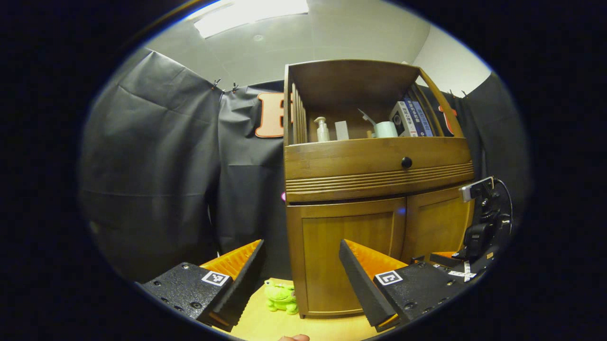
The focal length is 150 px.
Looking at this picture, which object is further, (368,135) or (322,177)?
(368,135)

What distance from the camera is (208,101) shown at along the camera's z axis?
0.612 meters

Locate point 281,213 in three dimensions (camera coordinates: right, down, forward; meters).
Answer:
(-0.093, 0.211, 0.658)

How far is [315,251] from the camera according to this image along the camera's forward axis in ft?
0.971

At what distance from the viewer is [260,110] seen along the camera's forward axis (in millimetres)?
795

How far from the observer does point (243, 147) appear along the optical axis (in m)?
0.693

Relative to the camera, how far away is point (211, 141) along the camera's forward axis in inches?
23.47

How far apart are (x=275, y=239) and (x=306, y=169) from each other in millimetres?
485

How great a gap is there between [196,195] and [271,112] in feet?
2.041

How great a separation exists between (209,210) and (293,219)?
44.7cm

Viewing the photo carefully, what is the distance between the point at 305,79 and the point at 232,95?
55.2cm

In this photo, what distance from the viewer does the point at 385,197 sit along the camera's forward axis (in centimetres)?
28.8

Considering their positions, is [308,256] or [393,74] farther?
[393,74]

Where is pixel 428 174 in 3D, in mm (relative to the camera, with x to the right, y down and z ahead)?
(292, 6, 264)

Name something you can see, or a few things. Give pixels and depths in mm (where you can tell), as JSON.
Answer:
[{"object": "green frog toy", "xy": [280, 296]}, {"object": "pump bottle", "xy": [322, 130], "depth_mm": 594}, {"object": "dark knob", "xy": [406, 163], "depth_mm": 274}, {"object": "light wooden table", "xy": [284, 326]}]

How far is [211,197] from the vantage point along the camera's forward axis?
0.547 metres

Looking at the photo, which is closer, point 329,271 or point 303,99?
point 329,271

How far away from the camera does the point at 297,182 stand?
0.324 meters
